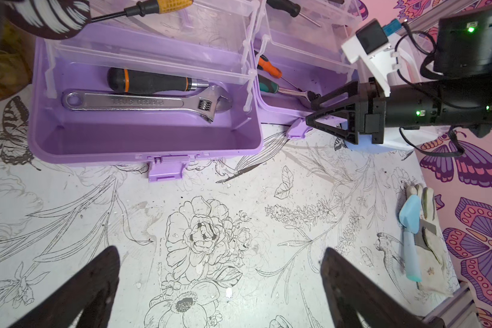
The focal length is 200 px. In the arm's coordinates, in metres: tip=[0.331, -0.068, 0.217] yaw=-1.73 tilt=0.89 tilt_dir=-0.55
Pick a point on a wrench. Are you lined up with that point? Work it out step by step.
Wrench: at (145, 102)
Spot straight below the gripper: (156, 233)
Error right in the picture ≈ -0.035 m
Error up in the picture ≈ 0.173 m
Picture right, in the arm's axes = (cos(yaw), sin(yaw)) = (cos(-1.73), sin(-1.73)) = (-0.159, -0.987)
Picture up, in the arm's axes = (-sin(yaw), cos(yaw)) = (0.987, -0.159)
Move = error right × picture right + error up × picture up = -0.035 × (-0.159, -0.987) + 0.173 × (0.987, -0.159) = (0.176, 0.007) m
New position = tip + move = (0.331, -0.068) + (0.176, 0.007) = (0.507, -0.061) m
Distance to move = √(0.176² + 0.007²) = 0.176 m
Lined up (within 0.02 m)? 0.176 ≥ 0.02, so no
